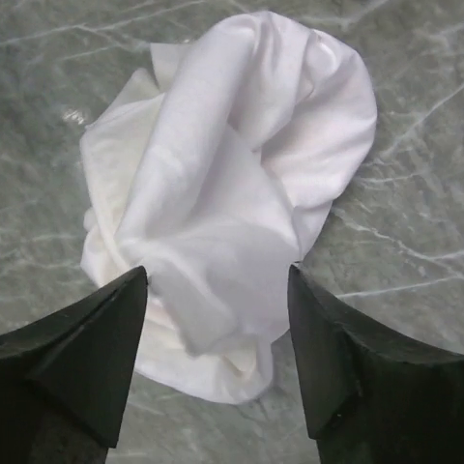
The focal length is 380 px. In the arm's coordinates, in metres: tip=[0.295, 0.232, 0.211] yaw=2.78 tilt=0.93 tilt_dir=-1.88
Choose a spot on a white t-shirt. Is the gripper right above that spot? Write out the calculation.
White t-shirt: at (231, 185)
Where the gripper would land: (241, 262)
Gap right in the image ≈ -0.001 m
Gap up in the image ≈ 0.053 m
Image right, in the arm's axes = (cos(yaw), sin(yaw)) = (cos(2.78), sin(2.78)) = (-0.935, 0.354)
Image up, in the arm's axes = (-sin(yaw), cos(yaw)) = (-0.354, -0.935)
Move = gap right · image right + gap up · image up = -0.001 · (-0.935, 0.354) + 0.053 · (-0.354, -0.935) = (-0.018, -0.050) m
Goal = tip + move = (0.295, 0.232) + (-0.018, -0.050) = (0.277, 0.182) m
Distance to move = √((-0.018)² + (-0.050)²) = 0.053 m
Lined up (within 0.02 m)? 0.053 ≥ 0.02, so no
